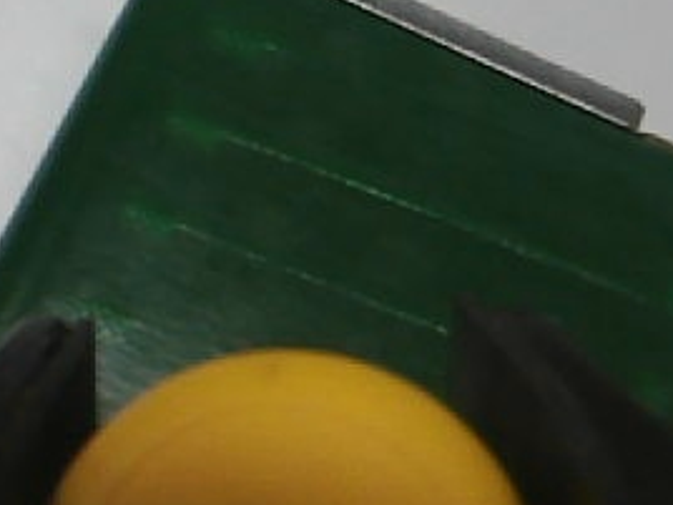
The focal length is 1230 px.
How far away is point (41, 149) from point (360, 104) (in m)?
0.088

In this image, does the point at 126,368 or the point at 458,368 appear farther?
the point at 126,368

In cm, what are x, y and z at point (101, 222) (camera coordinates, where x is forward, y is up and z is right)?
(17.2, 0.4, -3.3)

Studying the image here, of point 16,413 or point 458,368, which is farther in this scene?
point 458,368

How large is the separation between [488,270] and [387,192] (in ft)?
0.060

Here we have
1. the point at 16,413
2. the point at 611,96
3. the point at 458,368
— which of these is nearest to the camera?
the point at 16,413

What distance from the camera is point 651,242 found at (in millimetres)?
186

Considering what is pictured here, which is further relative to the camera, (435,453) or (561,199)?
(561,199)

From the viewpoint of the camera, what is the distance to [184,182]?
0.175 metres

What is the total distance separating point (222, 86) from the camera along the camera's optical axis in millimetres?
179

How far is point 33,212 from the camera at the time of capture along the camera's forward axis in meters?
0.174

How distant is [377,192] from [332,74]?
0.019 metres

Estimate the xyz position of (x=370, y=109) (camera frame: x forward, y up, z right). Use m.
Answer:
(0.183, 0.021, 0.005)

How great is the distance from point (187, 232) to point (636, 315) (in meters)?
0.066

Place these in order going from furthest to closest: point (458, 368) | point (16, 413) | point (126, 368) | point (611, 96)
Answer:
point (611, 96) > point (126, 368) > point (458, 368) > point (16, 413)

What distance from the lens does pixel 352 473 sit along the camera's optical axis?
9.8 cm

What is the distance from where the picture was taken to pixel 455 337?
13.3 centimetres

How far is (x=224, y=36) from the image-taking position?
0.181 meters

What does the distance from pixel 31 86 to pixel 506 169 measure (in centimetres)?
11.0

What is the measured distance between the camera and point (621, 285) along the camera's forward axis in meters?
0.184

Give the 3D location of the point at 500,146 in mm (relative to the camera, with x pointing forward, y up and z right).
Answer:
(185, 16, 25)

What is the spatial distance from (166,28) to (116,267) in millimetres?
37

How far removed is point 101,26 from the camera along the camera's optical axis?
25.3 centimetres
